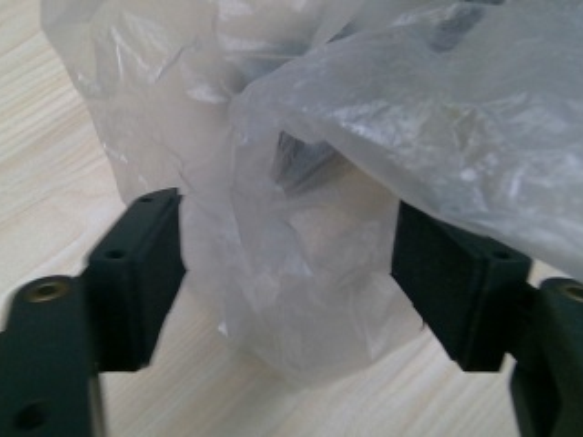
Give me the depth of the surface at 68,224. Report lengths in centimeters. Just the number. 18.3
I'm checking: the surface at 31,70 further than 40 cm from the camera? No
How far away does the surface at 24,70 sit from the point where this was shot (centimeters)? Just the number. 21.2
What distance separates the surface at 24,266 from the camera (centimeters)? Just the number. 17.4
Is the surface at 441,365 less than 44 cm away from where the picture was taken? Yes
